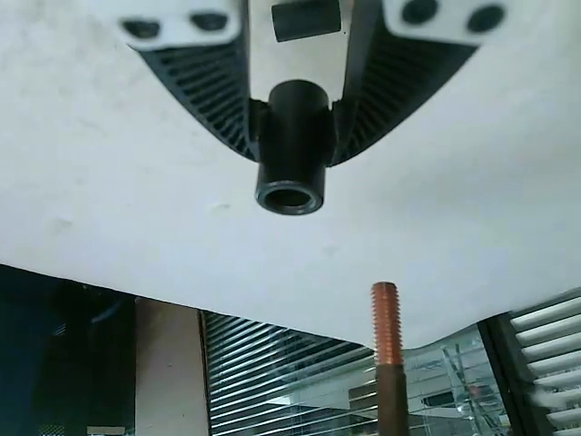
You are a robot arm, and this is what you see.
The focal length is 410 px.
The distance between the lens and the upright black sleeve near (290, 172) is 117 mm.
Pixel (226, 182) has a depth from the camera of 316 mm.
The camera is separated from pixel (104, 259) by 395 mm.
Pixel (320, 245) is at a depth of 404 mm.
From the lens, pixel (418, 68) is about 89 mm away.
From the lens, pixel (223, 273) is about 439 mm away.
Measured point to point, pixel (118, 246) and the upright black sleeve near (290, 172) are 307 mm apart.
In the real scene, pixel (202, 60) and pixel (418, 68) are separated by 46 mm, point to point.
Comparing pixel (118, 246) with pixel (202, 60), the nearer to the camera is pixel (202, 60).
